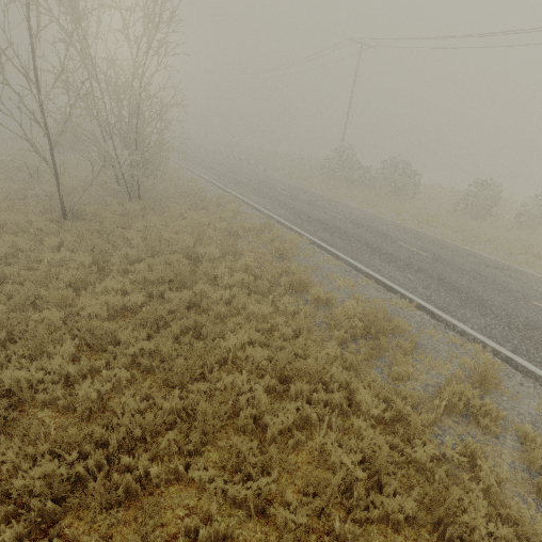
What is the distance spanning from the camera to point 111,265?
34.4 feet

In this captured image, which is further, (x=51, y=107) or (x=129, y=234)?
(x=51, y=107)

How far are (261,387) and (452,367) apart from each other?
449 centimetres

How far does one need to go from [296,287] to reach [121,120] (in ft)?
39.7

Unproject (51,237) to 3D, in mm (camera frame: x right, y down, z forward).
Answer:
(-7150, -1097, 11618)

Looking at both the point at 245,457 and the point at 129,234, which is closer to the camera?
the point at 245,457

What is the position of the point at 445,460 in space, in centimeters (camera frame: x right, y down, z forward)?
(276, 298, 517)

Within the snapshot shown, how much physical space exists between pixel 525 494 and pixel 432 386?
7.28 feet

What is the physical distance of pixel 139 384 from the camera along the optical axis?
6319 mm

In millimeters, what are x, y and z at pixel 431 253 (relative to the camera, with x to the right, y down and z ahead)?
(6804, -747, 14092)

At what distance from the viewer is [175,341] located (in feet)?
25.0

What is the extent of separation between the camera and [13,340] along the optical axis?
23.6 ft

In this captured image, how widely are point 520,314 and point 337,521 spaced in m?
8.41

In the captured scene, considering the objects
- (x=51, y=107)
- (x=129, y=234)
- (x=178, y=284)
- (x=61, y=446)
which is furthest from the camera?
(x=51, y=107)

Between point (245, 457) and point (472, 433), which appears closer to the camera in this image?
point (245, 457)

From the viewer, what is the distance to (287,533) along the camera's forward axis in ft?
12.2

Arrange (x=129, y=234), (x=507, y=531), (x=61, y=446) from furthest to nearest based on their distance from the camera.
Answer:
(x=129, y=234) > (x=61, y=446) > (x=507, y=531)

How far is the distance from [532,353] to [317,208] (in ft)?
45.9

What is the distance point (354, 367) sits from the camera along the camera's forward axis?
702cm

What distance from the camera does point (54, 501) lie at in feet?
13.9

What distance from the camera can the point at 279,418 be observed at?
17.6 feet

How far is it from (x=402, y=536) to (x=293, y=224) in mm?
13605

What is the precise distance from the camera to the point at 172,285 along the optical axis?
978cm
